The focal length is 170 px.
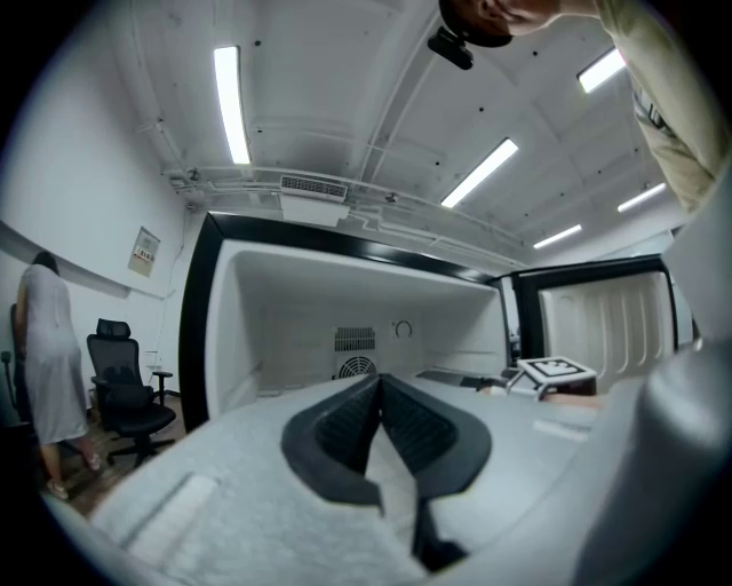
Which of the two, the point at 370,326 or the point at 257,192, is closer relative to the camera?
the point at 370,326

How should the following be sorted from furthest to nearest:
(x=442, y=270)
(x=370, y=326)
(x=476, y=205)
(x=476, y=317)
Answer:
1. (x=476, y=205)
2. (x=370, y=326)
3. (x=476, y=317)
4. (x=442, y=270)

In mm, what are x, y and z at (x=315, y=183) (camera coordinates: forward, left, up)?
(1917, 697, 1371)

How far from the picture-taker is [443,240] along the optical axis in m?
2.957

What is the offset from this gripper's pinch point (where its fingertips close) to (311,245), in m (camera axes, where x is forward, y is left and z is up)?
(0.025, 0.056, 0.092)

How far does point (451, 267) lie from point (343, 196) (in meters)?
2.301

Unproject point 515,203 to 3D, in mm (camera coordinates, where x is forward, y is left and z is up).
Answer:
(2703, -2989, 1837)

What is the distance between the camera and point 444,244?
3072 millimetres

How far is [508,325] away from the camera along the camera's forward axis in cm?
24.0

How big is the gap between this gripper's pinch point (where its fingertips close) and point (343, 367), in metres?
0.228

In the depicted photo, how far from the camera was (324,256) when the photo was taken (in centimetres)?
13.9

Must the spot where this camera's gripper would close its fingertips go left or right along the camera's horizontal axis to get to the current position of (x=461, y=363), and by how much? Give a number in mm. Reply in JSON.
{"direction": "right", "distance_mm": 169}

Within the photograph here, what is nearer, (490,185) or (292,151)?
(292,151)

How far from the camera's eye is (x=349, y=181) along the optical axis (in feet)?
6.286

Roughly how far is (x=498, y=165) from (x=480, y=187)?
1.356m

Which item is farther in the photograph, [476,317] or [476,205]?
[476,205]

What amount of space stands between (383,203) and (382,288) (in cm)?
280.1

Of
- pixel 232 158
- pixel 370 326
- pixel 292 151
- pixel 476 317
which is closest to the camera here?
pixel 476 317

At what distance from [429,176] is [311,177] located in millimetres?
1835

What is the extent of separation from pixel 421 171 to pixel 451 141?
650 mm

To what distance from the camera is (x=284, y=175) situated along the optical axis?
69.35 inches

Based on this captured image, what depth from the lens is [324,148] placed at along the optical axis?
1.821 m

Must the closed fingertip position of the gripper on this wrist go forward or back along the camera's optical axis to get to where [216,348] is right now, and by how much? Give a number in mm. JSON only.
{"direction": "back", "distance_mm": 20}

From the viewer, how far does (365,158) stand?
1.883m

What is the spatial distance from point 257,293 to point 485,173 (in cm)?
239.1

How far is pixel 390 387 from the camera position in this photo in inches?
3.74

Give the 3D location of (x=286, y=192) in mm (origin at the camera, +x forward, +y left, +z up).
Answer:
(1940, 1091, 1295)
